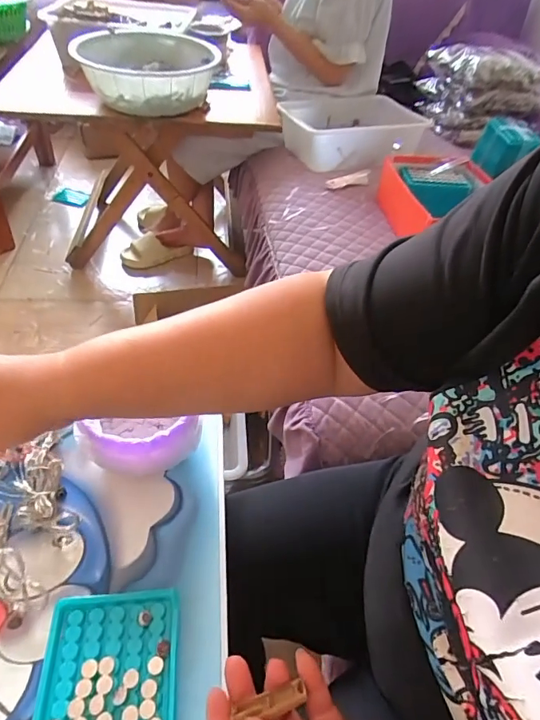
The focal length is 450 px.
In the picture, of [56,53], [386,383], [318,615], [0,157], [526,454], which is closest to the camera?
[526,454]

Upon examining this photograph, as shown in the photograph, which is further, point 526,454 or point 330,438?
point 330,438

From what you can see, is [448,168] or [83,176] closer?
[448,168]

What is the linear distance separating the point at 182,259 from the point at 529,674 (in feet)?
5.02

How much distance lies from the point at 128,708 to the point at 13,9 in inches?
70.12

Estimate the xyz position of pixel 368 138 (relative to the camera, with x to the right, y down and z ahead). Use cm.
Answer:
(23.5, -52.8, 106.6)

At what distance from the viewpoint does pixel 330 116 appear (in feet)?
3.91

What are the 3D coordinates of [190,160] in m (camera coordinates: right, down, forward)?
(-0.227, -0.569, 1.277)

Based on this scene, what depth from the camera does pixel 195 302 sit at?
112.2cm

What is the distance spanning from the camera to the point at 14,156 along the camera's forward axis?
6.328 ft

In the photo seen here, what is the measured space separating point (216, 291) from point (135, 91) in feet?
1.56

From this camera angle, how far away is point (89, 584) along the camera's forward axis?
385mm

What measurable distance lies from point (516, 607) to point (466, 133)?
1.37 m

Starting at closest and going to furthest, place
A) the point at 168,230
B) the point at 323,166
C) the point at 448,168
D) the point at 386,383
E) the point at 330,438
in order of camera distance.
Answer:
the point at 386,383 < the point at 330,438 < the point at 448,168 < the point at 323,166 < the point at 168,230

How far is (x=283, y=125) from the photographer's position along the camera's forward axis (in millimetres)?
1115

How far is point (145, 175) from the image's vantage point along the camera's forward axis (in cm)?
126.0

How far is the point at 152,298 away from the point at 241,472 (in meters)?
0.52

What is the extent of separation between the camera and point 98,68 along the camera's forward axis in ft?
3.08

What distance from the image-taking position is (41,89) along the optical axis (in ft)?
3.53

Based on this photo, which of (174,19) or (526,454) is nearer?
(526,454)

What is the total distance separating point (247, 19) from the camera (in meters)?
1.22

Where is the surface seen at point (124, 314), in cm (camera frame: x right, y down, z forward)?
(-46.6, -14.4, 142.9)

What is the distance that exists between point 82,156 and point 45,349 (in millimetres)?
1113
